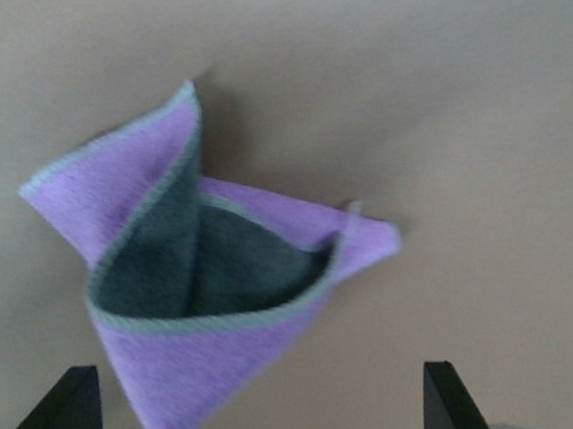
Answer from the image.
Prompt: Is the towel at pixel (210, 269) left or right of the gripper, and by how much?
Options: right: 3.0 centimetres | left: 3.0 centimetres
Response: left: 3.0 centimetres

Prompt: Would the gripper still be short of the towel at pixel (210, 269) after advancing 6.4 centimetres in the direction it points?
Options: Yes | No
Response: Yes

